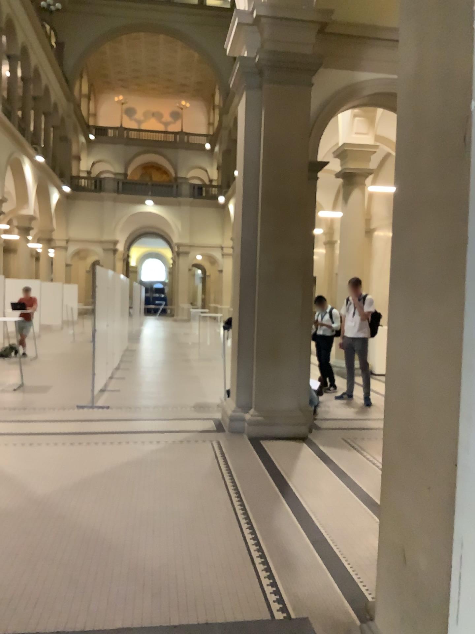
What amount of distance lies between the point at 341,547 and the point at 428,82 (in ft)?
8.88

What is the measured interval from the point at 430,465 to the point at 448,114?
1.10 m

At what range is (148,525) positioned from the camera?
3.55 metres

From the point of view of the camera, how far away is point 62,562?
3.03 m

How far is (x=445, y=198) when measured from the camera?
1.67 meters

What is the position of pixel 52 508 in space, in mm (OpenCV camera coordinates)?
(-1306, 1397, 3770)

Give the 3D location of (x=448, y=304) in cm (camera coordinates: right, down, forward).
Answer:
(66, -2, 167)

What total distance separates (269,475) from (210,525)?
45.3 inches

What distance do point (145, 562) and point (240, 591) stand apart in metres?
0.61

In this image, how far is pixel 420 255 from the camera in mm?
1814

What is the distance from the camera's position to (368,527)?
11.9ft

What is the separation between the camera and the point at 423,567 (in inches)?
68.3

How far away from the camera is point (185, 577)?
9.52 feet

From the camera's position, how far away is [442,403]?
1652mm

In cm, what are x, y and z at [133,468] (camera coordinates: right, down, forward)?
(-91, 139, 470)

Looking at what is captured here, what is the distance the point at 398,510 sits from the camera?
193cm
